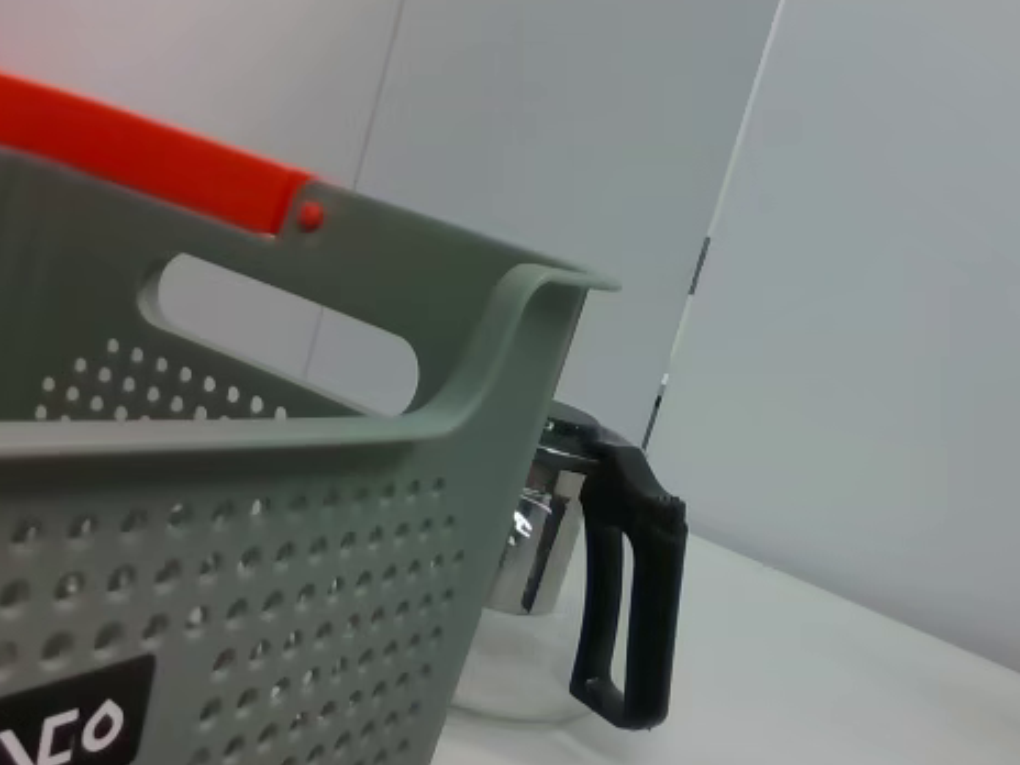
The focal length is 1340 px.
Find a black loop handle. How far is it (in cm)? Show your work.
Pixel: (625, 500)
Edges: (621, 726), (638, 449)
Size in pixels = √((638 - 621)² + (726 - 449)²) = 278 px
True size ≈ 10.8 cm
Depth = focal length · true size / size in pixels = 1340 · 10.8 / 278 = 52.1 cm
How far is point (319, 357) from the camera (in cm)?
64.0
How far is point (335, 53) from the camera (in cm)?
58.8
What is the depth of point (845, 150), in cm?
90.8
